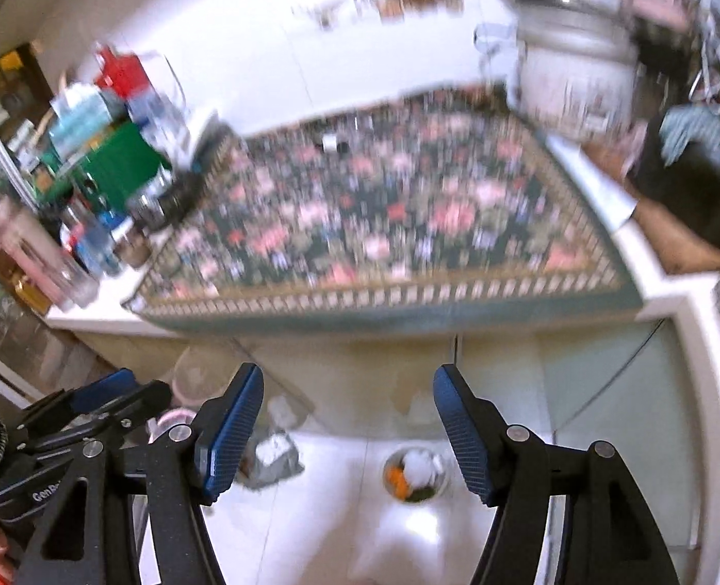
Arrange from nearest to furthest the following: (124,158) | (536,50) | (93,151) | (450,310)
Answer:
(450,310) → (536,50) → (93,151) → (124,158)

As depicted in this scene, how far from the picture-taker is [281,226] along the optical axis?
47.0cm

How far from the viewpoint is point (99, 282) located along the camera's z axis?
55.4cm

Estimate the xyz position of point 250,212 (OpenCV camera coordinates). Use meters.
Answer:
(-0.195, -0.142, 0.529)

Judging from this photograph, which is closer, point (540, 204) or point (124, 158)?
point (540, 204)

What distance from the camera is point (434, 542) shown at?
2.327ft

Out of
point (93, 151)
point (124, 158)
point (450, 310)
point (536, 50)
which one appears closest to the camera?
point (450, 310)

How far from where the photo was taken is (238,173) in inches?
26.24

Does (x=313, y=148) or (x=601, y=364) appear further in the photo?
(x=313, y=148)

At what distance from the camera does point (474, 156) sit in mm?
475

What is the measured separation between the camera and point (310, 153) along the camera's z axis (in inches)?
24.63

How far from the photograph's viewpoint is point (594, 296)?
0.886 feet

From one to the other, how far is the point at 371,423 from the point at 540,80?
2.862ft

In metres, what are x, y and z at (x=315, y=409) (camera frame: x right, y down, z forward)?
(-0.107, 0.289, 0.741)

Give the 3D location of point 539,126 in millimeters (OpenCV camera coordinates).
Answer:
(343, -312, 469)

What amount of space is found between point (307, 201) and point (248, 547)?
3.634 feet

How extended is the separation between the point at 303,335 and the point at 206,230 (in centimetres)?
32.5

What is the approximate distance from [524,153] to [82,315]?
948mm

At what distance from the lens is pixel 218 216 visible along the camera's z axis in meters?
0.555

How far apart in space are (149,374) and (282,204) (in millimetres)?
704

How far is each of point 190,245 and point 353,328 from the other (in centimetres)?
37.4

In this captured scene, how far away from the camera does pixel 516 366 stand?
430 mm

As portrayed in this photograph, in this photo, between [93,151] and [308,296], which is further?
[93,151]
